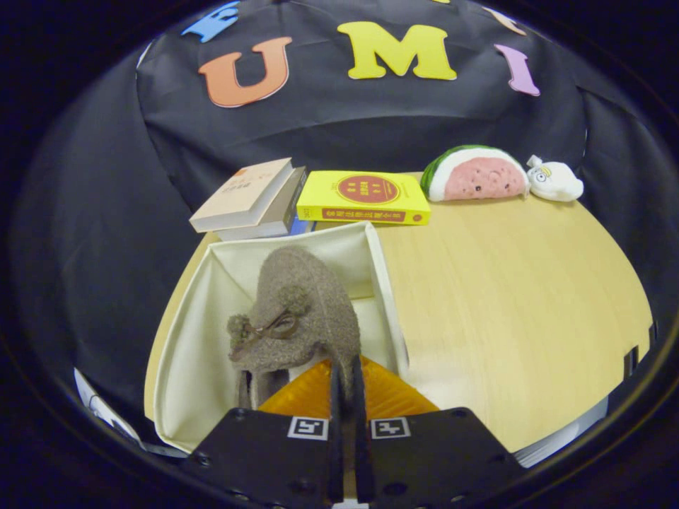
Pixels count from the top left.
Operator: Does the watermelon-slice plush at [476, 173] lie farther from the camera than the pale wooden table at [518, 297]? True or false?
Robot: True
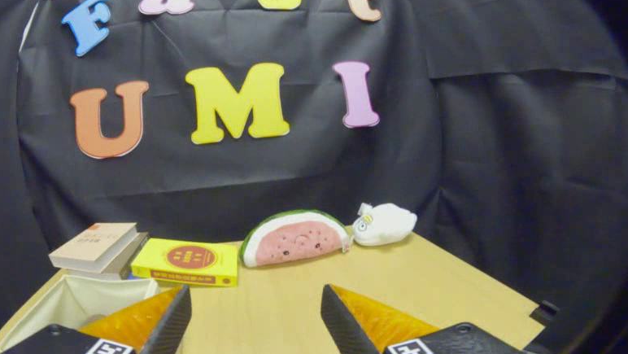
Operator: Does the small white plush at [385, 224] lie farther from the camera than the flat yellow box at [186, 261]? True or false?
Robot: True
